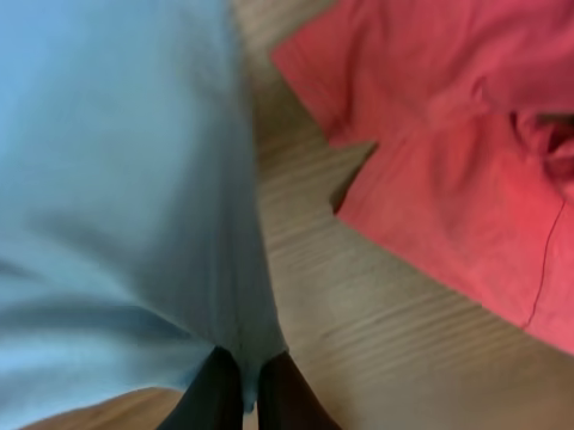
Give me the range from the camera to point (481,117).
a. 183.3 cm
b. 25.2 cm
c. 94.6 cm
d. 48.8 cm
b.
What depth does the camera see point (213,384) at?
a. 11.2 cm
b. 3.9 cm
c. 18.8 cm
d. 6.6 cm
d.
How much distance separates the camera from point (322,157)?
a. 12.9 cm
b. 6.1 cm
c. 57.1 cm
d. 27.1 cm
d.
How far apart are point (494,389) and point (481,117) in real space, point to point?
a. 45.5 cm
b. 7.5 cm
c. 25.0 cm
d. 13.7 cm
c.
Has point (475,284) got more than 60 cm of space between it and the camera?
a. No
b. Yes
a.
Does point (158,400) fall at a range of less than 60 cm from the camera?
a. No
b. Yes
b.
